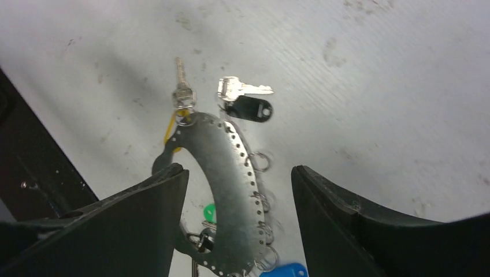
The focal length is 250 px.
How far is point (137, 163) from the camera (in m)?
0.29
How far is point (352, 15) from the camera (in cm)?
21.1
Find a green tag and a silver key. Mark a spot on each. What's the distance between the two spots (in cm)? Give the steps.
Green tag: at (210, 209), depth ≈ 26.5 cm
Silver key: at (231, 89), depth ≈ 24.7 cm
Gap across the image ≈ 12.6 cm
Depth gap = 26.5 − 24.7 = 1.8 cm
Total distance = √(gap across the image² + depth gap²) = √(12.6² + 1.8²) = 12.7 cm
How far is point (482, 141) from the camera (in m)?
0.19
